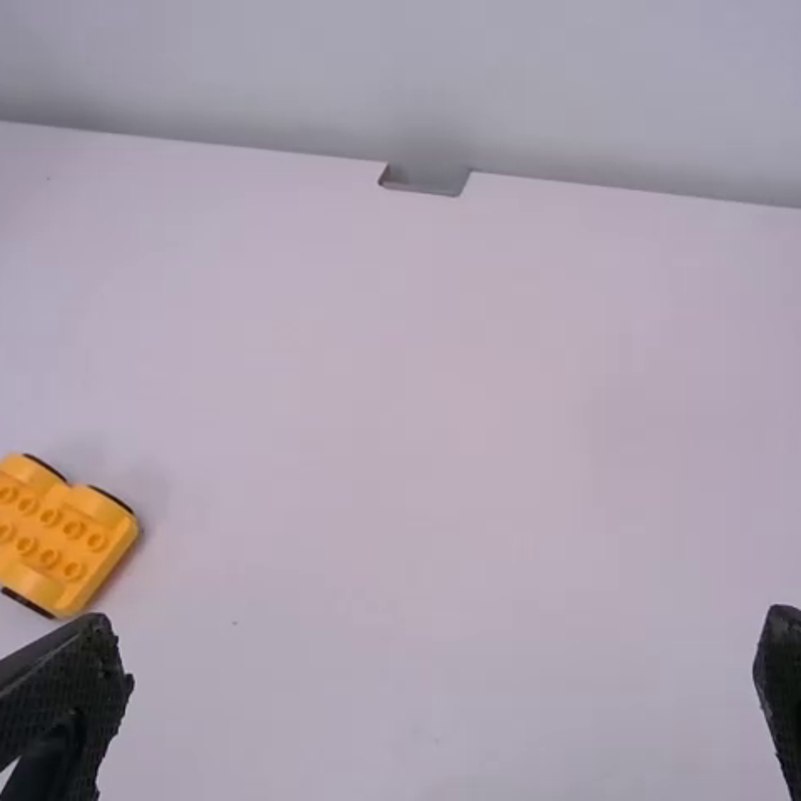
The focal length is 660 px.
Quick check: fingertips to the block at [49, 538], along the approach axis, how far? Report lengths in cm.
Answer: 18.2 cm
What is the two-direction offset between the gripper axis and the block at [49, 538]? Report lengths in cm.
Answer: left 18.7 cm, down 12.0 cm
